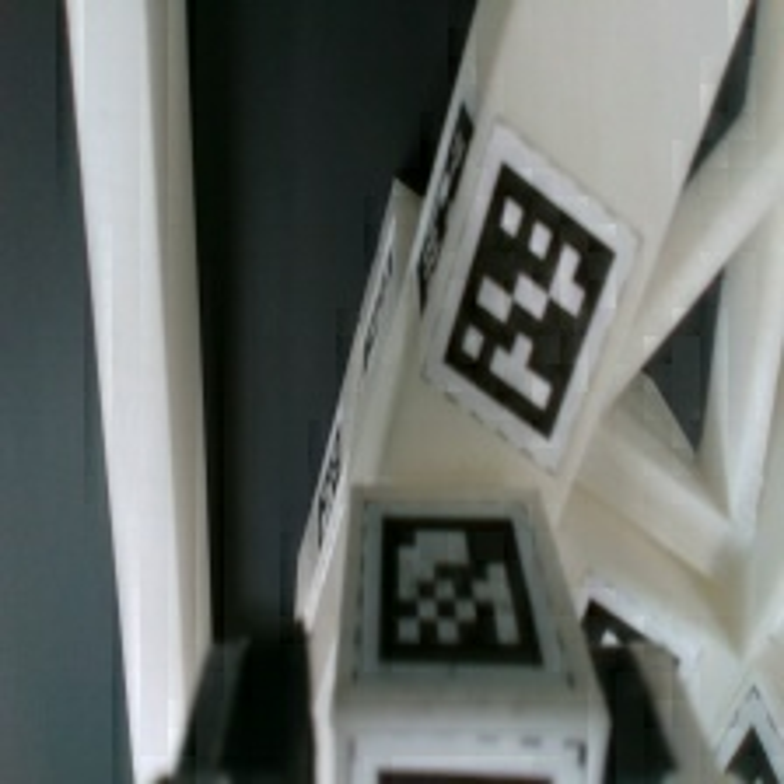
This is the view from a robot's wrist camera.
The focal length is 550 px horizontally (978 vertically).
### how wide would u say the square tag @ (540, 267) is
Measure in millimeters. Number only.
25

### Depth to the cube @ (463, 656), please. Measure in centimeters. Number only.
6.1

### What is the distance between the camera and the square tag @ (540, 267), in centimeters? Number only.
8.3

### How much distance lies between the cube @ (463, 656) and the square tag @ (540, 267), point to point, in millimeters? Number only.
37

